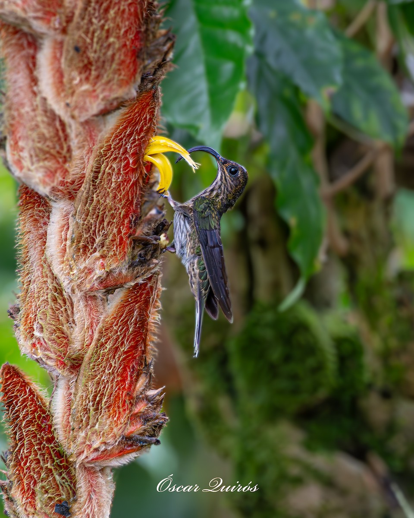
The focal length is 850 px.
<question>By how much does the camera's distance to the green leaf @ column 290, row 166 exceed its distance to the hummingbird @ column 206, row 238 (inches)?</question>
<answer>By about 7.2 inches.</answer>
<question>How far are the green leaf @ column 290, row 166 and the spot at column 72, row 245 from each other (inches)?</question>
<answer>Somewhere around 12.1 inches.</answer>
<question>Range to the spot at column 71, row 247 (inches)?</question>
<answer>The depth is 12.1 inches.</answer>
<question>How much distance lies between the hummingbird @ column 206, row 238 and the spot at column 71, row 247, point to point (inches)?</question>
<answer>About 4.4 inches, straight-line.</answer>
<question>What's the distance from my viewpoint to the spot at column 399, row 399 (inches)?</question>
<answer>Estimated at 30.9 inches.</answer>
